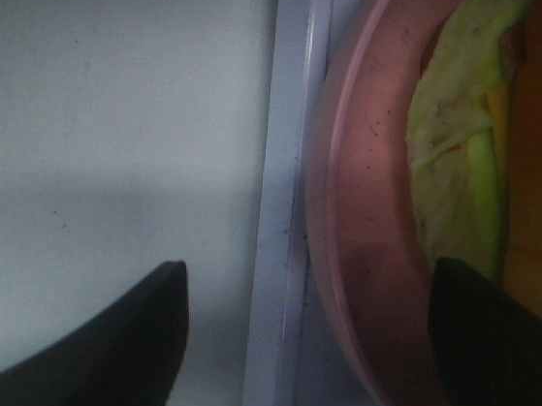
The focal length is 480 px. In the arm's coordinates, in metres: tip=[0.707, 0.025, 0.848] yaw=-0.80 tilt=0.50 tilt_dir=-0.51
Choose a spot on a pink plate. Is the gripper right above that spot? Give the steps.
Pink plate: pixel (369, 267)
Where the gripper would land: (196, 196)
Offset right in the image: about 0.048 m
Offset up in the image: about -0.019 m
Image right, in the arm's axes = (cos(yaw), sin(yaw)) = (cos(-0.80), sin(-0.80)) = (0.697, -0.717)
Image up, in the arm's axes = (-sin(yaw), cos(yaw)) = (0.717, 0.697)
Move = offset right * image right + offset up * image up = 0.048 * (0.697, -0.717) + (-0.019) * (0.717, 0.697) = (0.020, -0.048) m
Target = tip + move = (0.707, 0.025) + (0.020, -0.048) = (0.727, -0.023) m
Length of the move = sqrt(0.020^2 + (-0.048)^2) = 0.052 m
Lined up (within 0.02 m)? 0.052 >= 0.02, so no
